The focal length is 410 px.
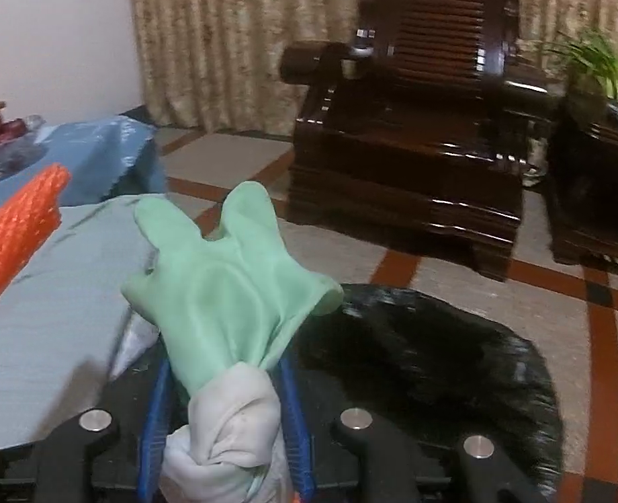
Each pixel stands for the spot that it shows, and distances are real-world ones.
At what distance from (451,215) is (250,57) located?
4.944ft

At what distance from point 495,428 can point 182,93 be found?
2.538 m

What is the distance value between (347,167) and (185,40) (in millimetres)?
1556

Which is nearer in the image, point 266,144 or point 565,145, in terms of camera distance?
point 565,145

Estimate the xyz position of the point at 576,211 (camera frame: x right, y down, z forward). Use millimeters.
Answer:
(917, -120, 1181)

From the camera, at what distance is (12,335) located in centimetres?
35.1

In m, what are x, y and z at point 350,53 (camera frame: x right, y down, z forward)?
(0.200, -0.804, 1.565)

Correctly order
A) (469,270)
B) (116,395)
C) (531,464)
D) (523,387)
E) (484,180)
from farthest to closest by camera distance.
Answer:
(469,270) > (484,180) > (523,387) > (531,464) > (116,395)

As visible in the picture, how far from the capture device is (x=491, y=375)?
11.44 inches

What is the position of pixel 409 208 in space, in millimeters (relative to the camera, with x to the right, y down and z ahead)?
(313, -129, 1246)

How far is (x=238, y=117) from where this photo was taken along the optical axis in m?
2.318

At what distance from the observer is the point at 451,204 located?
1176 millimetres

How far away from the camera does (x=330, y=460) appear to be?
0.074 metres

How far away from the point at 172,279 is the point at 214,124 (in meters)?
2.457

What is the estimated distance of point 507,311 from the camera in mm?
1095

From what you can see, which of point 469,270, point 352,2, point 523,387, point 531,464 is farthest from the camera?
point 352,2

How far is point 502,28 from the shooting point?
4.370 feet

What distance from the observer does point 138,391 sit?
85 mm

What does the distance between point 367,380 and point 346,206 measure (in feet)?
3.312

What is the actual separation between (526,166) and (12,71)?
227.7 cm

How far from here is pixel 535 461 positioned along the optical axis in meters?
0.218

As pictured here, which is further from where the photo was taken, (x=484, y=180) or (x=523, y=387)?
(x=484, y=180)

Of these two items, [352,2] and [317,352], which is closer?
[317,352]
